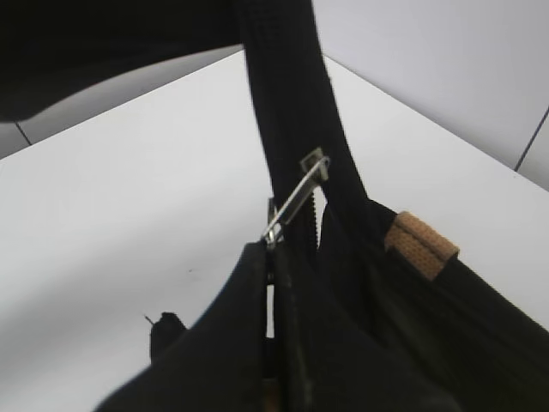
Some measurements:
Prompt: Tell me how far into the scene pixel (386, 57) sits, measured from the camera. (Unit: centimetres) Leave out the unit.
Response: 57.2

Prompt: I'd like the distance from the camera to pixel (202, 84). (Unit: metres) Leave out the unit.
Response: 0.601

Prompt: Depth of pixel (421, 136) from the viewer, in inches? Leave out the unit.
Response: 20.3

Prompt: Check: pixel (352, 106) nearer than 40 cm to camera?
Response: No.

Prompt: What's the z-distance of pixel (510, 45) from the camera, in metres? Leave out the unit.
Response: 0.429

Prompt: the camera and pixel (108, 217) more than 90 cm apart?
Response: No.

